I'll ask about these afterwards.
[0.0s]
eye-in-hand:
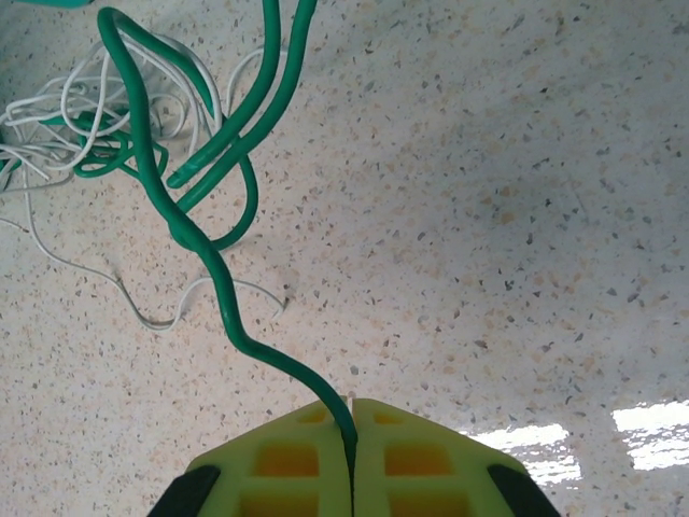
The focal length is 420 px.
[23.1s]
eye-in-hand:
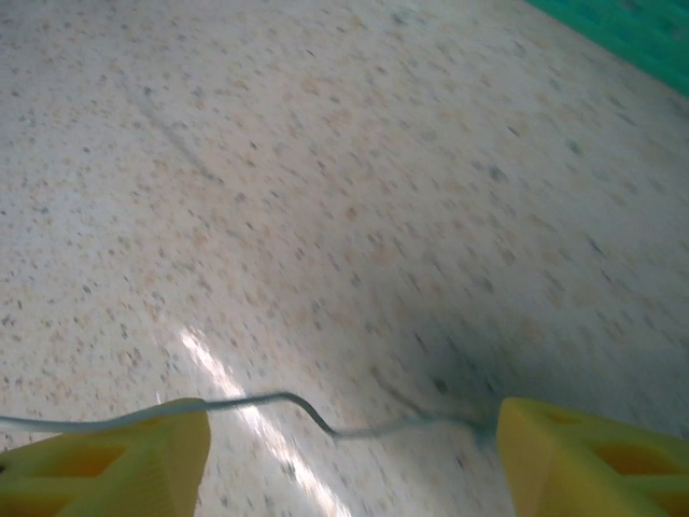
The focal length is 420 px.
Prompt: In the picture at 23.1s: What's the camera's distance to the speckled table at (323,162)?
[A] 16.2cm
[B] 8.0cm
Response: A

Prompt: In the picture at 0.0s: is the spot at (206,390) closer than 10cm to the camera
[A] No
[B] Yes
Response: A

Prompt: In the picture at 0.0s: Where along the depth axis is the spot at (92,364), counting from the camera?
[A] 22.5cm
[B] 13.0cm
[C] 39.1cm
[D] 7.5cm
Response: A

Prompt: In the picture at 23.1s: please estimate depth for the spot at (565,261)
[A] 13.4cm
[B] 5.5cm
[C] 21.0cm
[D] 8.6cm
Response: A

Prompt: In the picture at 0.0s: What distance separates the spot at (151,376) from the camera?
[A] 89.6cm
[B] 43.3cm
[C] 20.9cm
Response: C

